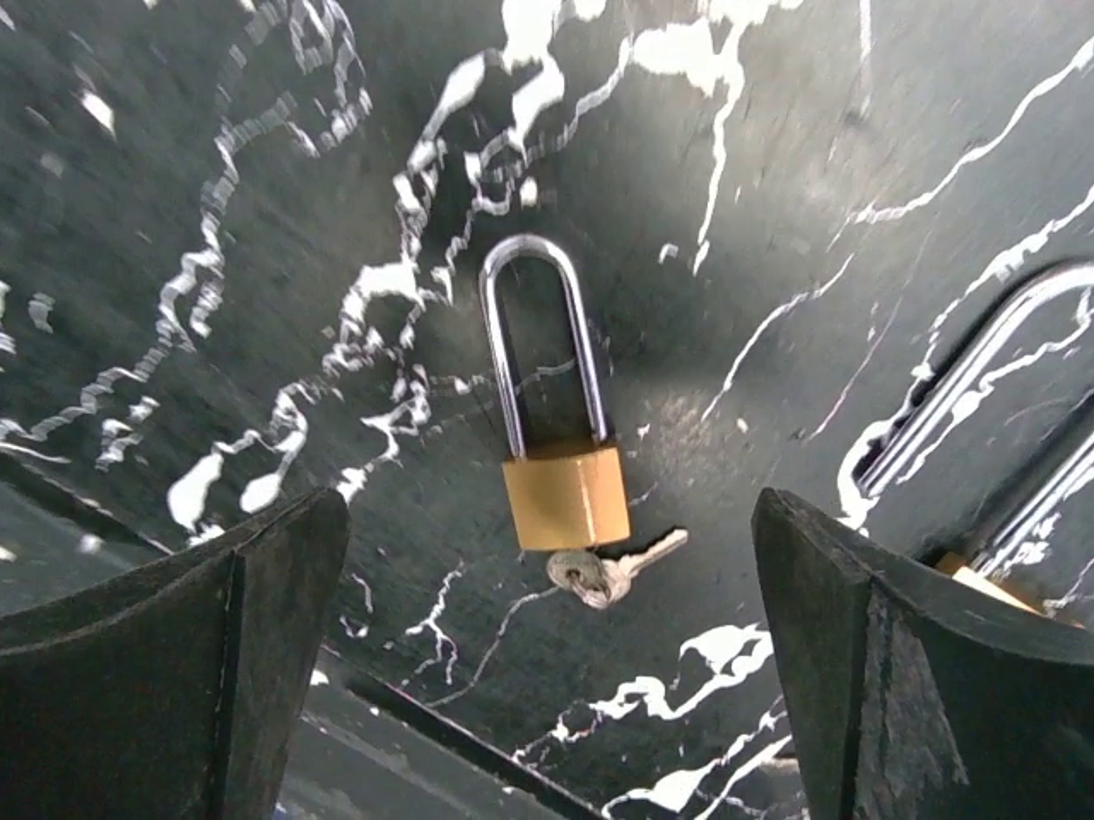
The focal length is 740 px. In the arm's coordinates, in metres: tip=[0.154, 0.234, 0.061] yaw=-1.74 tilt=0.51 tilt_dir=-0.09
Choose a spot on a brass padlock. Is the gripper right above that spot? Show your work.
Brass padlock: pixel (566, 477)
Spot straight below the gripper: (561, 419)
Offset right in the image: about 0.002 m
Offset up in the image: about -0.010 m
Image right, in the arm's axes = (cos(yaw), sin(yaw)) = (cos(-1.74), sin(-1.74)) = (-0.168, -0.986)
Image up, in the arm's axes = (-sin(yaw), cos(yaw)) = (0.986, -0.168)
Move = offset right * image right + offset up * image up = 0.002 * (-0.168, -0.986) + (-0.010) * (0.986, -0.168) = (-0.010, 0.000) m
New position = tip + move = (0.154, 0.234) + (-0.010, 0.000) = (0.144, 0.234) m
Length of the move = sqrt((-0.010)^2 + 0.000^2) = 0.010 m
Lined up (within 0.02 m)? 0.010 < 0.02, so yes
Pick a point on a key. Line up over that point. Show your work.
Key: pixel (597, 576)
Spot straight below the gripper: (561, 419)
Offset right in the image: about 0.010 m
Offset up in the image: about -0.043 m
Image right, in the arm's axes = (cos(yaw), sin(yaw)) = (cos(-1.74), sin(-1.74)) = (-0.168, -0.986)
Image up, in the arm's axes = (-sin(yaw), cos(yaw)) = (0.986, -0.168)
Move = offset right * image right + offset up * image up = 0.010 * (-0.168, -0.986) + (-0.043) * (0.986, -0.168) = (-0.044, -0.003) m
New position = tip + move = (0.154, 0.234) + (-0.044, -0.003) = (0.110, 0.231) m
Length of the move = sqrt((-0.044)^2 + (-0.003)^2) = 0.044 m
Lined up before the move (within 0.02 m)? 0.044 >= 0.02, so no
